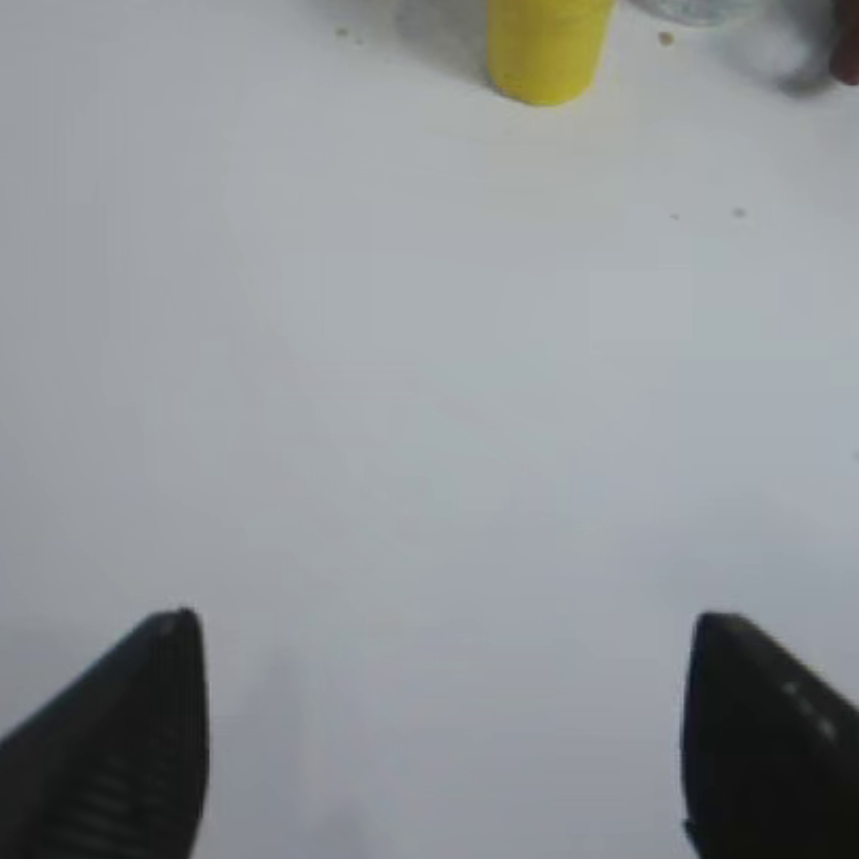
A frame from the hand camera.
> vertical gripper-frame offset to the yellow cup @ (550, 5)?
2.9 inches up.
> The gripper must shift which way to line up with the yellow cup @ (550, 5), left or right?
Right.
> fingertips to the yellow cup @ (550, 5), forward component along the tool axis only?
Roughly 12.9 inches.
